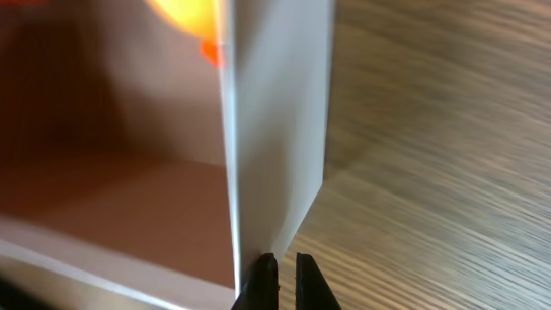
estimated 3D distance, point (442,273) to point (464,63) (centimeters): 10.5
estimated 3D distance, point (27,284) to point (181,94) (centimeters): 28.6
estimated 3D distance, point (537,65) to point (95,77) (centimeters): 21.4
sensor-to-point (27,284) distance (centimeters): 32.5
point (442,273) z distance from camera (centimeters): 16.5
more remote of point (537,65) and point (181,94): point (181,94)
viewer distance to point (464,63) (centimeters): 12.6
point (95,77)-point (305,289) closer to camera: point (305,289)
